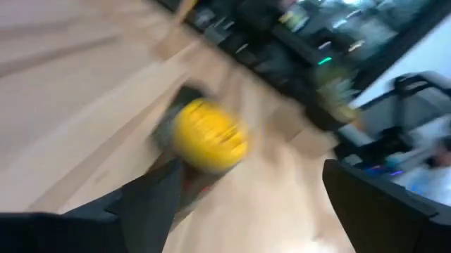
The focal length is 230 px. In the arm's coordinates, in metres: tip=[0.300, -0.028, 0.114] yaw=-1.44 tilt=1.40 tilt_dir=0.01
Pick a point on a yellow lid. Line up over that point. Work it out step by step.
Yellow lid: at (210, 138)
Going straight down, the gripper lands: below the picture
Gap right in the picture ~ -0.015 m
Gap up in the picture ~ 0.029 m
Picture right, in the arm's axes = (cos(yaw), sin(yaw)) = (cos(-1.44), sin(-1.44)) = (0.130, -0.991)
Picture up, in the arm's axes = (-sin(yaw), cos(yaw)) = (0.991, 0.130)
Move = gap right * picture right + gap up * picture up = -0.015 * (0.130, -0.991) + 0.029 * (0.991, 0.130) = (0.027, 0.019) m
Target = tip + move = (0.300, -0.028) + (0.027, 0.019) = (0.327, -0.009) m
Length of the move = sqrt(0.027**2 + 0.019**2) = 0.033 m
Lined up before moving (within 0.02 m)? 0.033 >= 0.02, so no
